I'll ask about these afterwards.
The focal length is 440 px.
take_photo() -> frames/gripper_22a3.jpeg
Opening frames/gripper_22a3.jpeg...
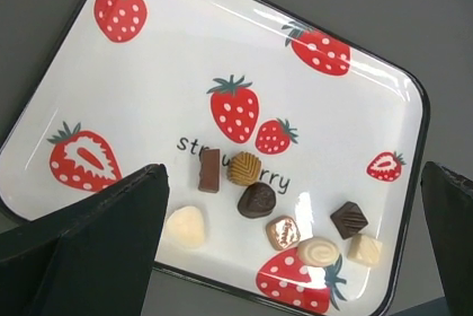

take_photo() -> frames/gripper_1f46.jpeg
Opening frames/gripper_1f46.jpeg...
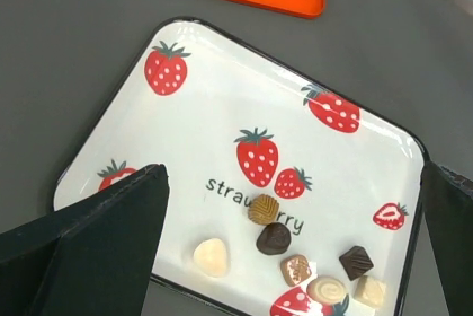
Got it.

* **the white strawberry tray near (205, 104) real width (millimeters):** 351
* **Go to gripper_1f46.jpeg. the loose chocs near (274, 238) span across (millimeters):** 30
